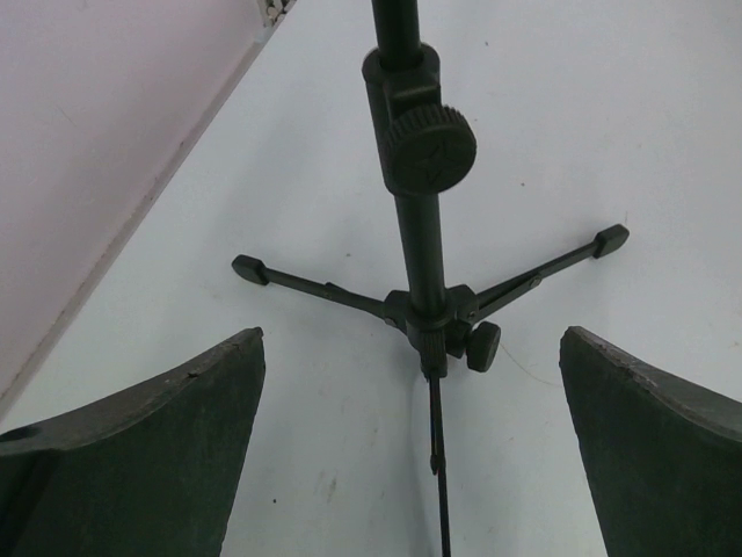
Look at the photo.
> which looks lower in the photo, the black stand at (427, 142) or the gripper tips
The gripper tips
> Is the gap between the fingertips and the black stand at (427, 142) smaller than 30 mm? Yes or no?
No
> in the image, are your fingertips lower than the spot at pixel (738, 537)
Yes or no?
No
